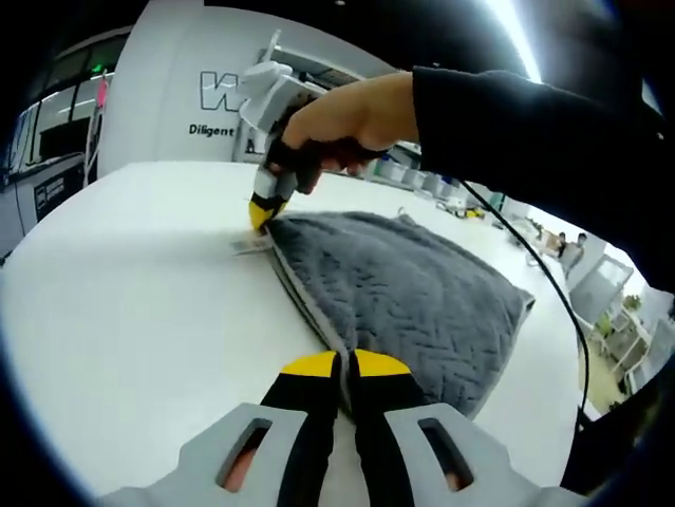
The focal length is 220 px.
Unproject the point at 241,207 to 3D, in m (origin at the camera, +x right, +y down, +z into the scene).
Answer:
(-0.168, -0.080, 0.360)

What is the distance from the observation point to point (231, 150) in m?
2.340

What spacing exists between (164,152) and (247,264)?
110.34 inches

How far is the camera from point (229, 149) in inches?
91.21

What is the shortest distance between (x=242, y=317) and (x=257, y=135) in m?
2.511

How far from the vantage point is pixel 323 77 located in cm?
219.2

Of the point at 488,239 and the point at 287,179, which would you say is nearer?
the point at 287,179

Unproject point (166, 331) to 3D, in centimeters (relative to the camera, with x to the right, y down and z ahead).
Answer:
(-11.5, 5.2, 11.1)

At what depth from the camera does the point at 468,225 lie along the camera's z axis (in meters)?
0.899

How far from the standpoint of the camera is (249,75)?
15.2 cm

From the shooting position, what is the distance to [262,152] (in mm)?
2218

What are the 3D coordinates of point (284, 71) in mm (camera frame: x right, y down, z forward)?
(-53, -178, 161)

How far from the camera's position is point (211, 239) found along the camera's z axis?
0.775ft

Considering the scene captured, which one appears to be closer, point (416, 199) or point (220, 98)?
point (416, 199)

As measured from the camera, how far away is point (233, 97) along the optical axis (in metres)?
2.018

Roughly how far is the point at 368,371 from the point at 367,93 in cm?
17.1

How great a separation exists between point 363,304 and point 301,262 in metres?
0.073

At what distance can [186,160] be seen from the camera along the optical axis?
6.754 feet

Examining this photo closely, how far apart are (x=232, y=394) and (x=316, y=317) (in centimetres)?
7.6

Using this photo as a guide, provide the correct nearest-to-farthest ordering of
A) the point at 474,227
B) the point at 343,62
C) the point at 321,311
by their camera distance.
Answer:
the point at 321,311
the point at 474,227
the point at 343,62

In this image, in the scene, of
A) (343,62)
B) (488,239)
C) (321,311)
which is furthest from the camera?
(343,62)

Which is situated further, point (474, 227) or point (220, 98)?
point (220, 98)

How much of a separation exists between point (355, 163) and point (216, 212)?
0.234 metres
